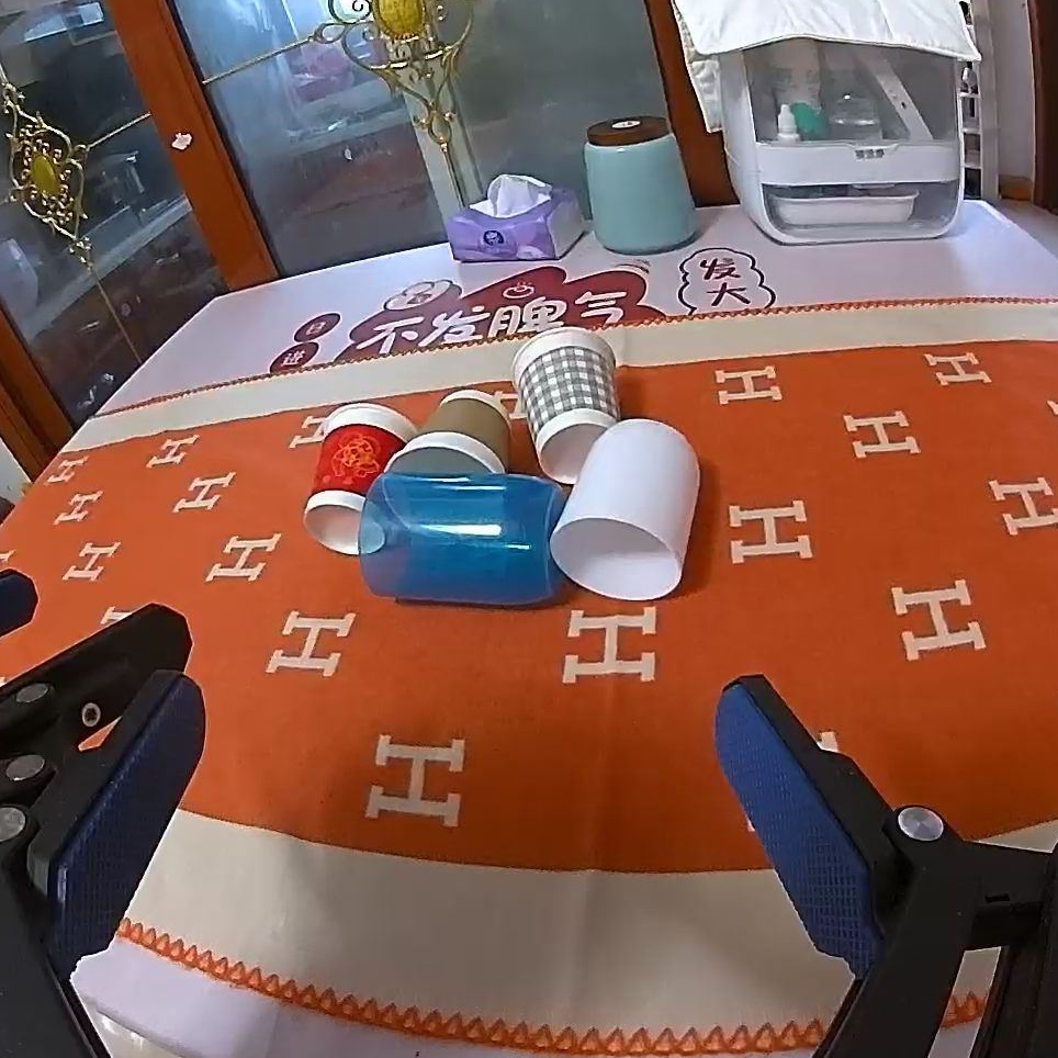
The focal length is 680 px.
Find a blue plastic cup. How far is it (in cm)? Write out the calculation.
Pixel: (432, 539)
Opposite edges: (359, 535), (549, 542)
Size in pixels = sqrt((549 - 359)**2 + (542 - 535)**2) = 190 px
True size ~ 10.5 cm
Depth = focal length * true size / size in pixels = 680 * 10.5 / 190 = 37.6 cm
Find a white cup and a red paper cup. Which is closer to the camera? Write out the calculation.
White cup: at (622, 535), depth ~ 32.5 cm
Red paper cup: at (366, 436), depth ~ 43.4 cm
Comparison: 32.5 < 43.4
Answer: white cup
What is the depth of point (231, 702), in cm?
37.5
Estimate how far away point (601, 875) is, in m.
0.248
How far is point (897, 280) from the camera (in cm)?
51.9
